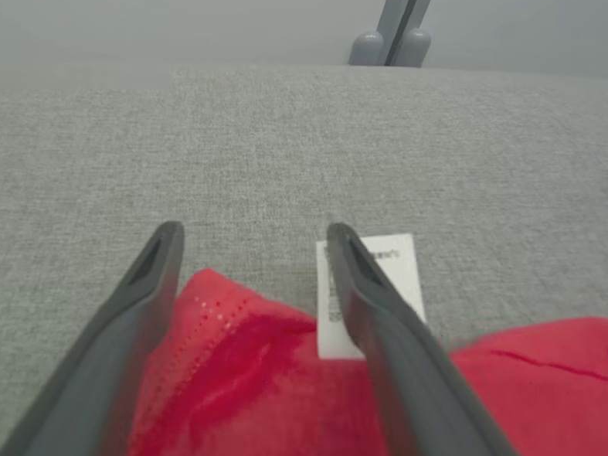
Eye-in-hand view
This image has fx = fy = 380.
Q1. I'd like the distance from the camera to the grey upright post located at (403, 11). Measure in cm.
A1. roughly 46.4 cm

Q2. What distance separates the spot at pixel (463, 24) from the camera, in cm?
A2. roughly 49.9 cm

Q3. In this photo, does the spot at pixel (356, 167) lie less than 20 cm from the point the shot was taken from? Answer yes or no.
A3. yes

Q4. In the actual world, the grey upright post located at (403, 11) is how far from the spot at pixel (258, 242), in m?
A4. roughly 0.452 m

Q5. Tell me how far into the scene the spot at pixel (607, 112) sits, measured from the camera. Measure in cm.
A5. roughly 22.2 cm

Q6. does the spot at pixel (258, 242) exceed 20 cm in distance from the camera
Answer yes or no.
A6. no

